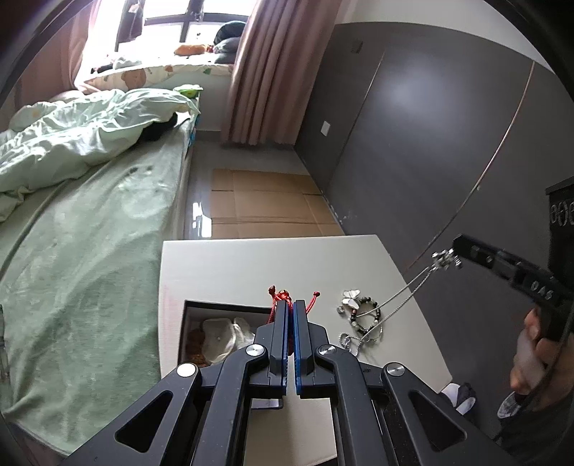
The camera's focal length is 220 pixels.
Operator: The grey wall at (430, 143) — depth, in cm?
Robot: 62.0 cm
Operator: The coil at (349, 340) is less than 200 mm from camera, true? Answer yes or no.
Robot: no
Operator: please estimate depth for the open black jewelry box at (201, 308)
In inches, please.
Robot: 9.0 in
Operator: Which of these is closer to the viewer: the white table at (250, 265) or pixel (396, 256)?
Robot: the white table at (250, 265)
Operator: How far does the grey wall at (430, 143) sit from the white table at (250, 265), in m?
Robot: 0.765 m
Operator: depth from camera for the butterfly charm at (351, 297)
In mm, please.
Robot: 350 mm
